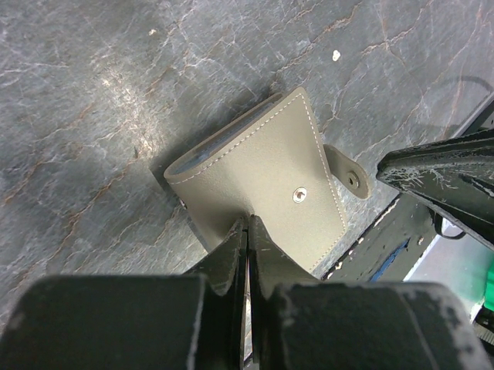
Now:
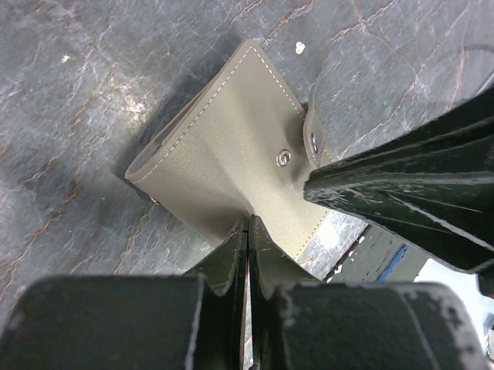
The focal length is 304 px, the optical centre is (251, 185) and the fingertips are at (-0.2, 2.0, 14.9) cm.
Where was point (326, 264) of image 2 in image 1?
[330, 259]
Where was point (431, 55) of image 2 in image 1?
[436, 81]
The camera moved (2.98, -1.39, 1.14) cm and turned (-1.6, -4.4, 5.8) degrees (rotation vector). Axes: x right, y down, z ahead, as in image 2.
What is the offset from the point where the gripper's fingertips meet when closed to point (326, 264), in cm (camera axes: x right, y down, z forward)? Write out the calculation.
Match in image 1: (330, 259)
Lens distortion: small
Corrected for the turn = (330, 259) rotated by (1.6, 4.4, -5.8) degrees = (362, 242)
Parallax in x = 362 - 326 = 36 px
Pixels from centre = 362 - 251 = 111 px
Depth = (focal length * move right - pixels from centre * move ahead) / parallax = (304 * 2.98 - 111 * 1.14) / 36 = (905.92 - 126.54) / 36 = 779.38 / 36 = 21.6 cm
Right of the camera = (x - centre x) * depth / focal length = (326 - 251) * 21.6 / 304 = 5.3 cm
Down from the camera = (y - centre y) * depth / focal length = (264 - 185) * 21.6 / 304 = 5.6 cm
Offset = (right, down, depth) - fingertips = (5.3, 5.6, 21.6) - (-0.2, 2.0, 14.9) = (5.5, 3.6, 6.7) cm
If I closed now, would that point be between the fingertips? no
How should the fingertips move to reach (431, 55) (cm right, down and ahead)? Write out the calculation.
Match in image 1: (436, 81)
Lens distortion: small
Corrected for the turn = (436, 81) rotated by (1.6, 4.4, -5.8) degrees = (459, 45)
Parallax in x = 459 - 431 = 28 px
Pixels from centre = 459 - 251 = 208 px
Depth = (focal length * move right - pixels from centre * move ahead) / parallax = (304 * 2.98 - 208 * 1.14) / 28 = (905.92 - 237.12) / 28 = 668.8 / 28 = 23.9 cm
Right of the camera: about 14.4 cm
Down from the camera: about -10.4 cm
Offset = (right, down, depth) - fingertips = (14.4, -10.4, 23.9) - (-0.2, 2.0, 14.9) = (14.6, -12.4, 9.0) cm
If I closed now, would that point be between the fingertips? no
